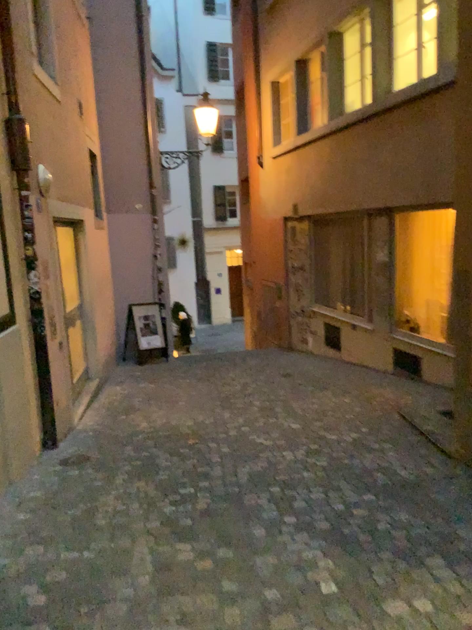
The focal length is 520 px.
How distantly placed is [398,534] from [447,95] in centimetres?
292

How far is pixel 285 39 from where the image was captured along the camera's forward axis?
10.7ft

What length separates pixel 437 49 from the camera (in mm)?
3477

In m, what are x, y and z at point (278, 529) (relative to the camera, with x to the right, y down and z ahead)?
(0.23, 1.21, 2.87)

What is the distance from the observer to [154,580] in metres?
2.36

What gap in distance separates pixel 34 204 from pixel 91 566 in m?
3.06

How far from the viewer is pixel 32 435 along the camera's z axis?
4.08m

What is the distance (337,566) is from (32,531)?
166cm

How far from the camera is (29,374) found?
418 centimetres

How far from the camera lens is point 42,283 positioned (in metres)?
4.67

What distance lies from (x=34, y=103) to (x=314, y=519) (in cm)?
426

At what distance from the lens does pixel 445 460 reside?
3760 millimetres

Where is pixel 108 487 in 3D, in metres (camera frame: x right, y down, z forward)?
(-0.86, 1.22, 3.56)

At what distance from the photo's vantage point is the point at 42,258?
4664 millimetres

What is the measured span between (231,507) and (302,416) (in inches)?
73.9

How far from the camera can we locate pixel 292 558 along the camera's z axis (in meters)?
2.55

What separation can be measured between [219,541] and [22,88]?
3868 millimetres

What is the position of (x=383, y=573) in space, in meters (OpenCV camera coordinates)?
(0.68, 1.22, 2.41)
